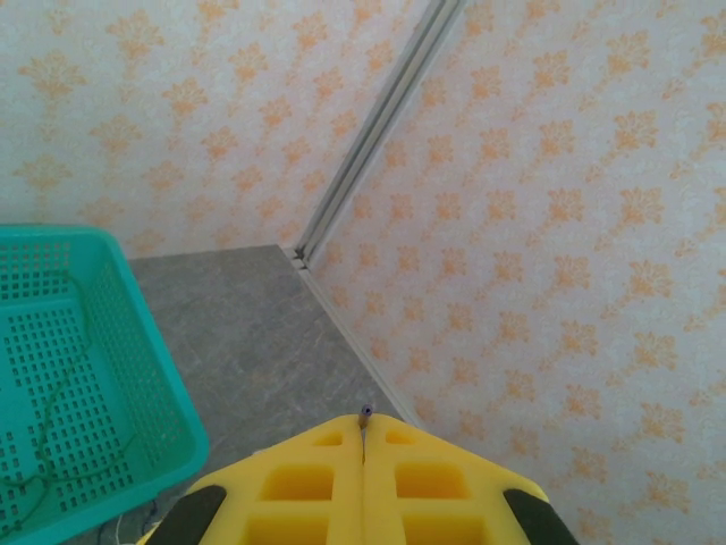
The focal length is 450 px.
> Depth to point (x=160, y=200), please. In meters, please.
Estimated at 0.659m.
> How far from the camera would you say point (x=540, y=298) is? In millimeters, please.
Roughly 659mm from the viewpoint.
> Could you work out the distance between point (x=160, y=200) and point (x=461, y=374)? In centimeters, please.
Straight line: 55.8cm.
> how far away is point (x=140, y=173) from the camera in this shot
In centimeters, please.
That's 60.5cm.
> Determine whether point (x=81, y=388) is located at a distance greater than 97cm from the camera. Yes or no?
no
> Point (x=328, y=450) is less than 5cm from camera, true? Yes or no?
no
